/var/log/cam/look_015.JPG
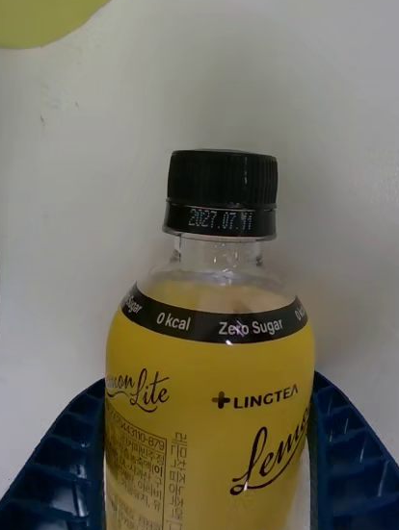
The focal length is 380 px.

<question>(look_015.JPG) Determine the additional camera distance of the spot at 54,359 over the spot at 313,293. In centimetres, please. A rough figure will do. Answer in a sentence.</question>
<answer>The spot at 54,359 sits 6 centimetres further back.</answer>
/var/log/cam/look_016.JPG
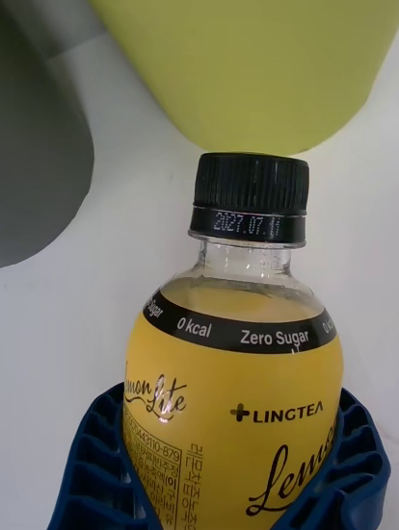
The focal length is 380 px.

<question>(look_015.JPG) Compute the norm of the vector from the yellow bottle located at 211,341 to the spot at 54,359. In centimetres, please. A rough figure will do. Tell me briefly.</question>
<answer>About 12 centimetres.</answer>
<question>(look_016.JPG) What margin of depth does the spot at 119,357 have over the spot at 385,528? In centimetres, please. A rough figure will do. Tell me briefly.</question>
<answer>6 centimetres, approximately.</answer>
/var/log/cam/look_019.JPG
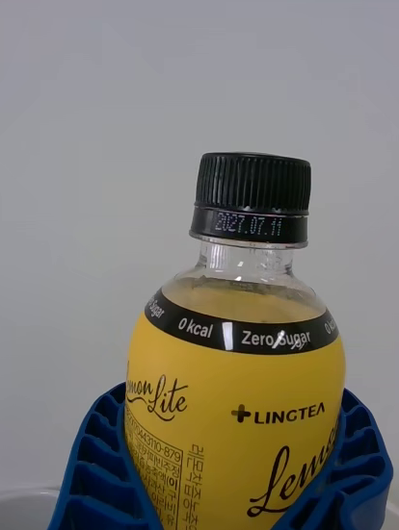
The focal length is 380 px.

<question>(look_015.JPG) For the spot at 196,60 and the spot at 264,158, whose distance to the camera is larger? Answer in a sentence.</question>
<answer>The spot at 196,60 is deeper.</answer>
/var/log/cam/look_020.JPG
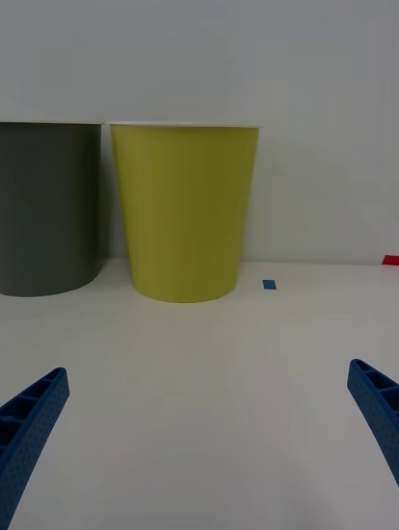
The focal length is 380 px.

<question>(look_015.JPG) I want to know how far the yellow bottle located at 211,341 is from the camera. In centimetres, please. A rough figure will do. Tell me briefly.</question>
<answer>Depth: 10 centimetres.</answer>
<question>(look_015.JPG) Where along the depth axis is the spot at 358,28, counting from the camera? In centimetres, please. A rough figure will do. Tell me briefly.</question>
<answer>Around 11 centimetres.</answer>
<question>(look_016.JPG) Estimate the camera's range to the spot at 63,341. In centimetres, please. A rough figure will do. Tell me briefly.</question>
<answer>Maybe 26 centimetres.</answer>
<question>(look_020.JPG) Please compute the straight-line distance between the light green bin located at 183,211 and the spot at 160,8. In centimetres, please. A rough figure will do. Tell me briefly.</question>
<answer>Straight line: 32 centimetres.</answer>
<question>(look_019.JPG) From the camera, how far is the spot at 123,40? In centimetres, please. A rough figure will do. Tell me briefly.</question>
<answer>Estimated at 27 centimetres.</answer>
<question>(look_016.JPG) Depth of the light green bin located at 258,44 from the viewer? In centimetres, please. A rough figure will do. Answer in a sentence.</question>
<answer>Its depth is about 15 centimetres.</answer>
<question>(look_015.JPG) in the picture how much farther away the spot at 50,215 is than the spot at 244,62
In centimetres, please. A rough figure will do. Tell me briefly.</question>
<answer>5 centimetres more distance.</answer>
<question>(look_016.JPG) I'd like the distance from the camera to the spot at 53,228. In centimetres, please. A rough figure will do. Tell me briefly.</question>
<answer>About 27 centimetres.</answer>
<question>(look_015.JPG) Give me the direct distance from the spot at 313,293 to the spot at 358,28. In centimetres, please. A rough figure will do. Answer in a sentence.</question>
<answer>They're about 9 centimetres apart.</answer>
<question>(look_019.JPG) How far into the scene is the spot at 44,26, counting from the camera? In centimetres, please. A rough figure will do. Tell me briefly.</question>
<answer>Depth: 27 centimetres.</answer>
